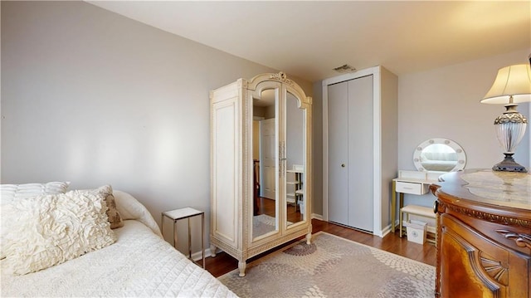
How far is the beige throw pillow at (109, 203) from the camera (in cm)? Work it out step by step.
Opposite edges: (100, 186), (121, 226)
Real span ≈ 31.1 cm
Apparent span = √((121 − 100)² + (226 − 186)²) = 45 px
Focal length ≈ 220 px
Depth = focal length × real span / apparent span = 220 × 31.1 / 45 = 152.0 cm
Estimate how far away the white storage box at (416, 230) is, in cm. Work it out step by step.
Opposite edges: (416, 220), (416, 243)
Real span ≈ 30.0 cm
Apparent span = 243 − 220 = 23 px
Depth = focal length × real span / apparent span = 220 × 30.0 / 23 = 287.0 cm
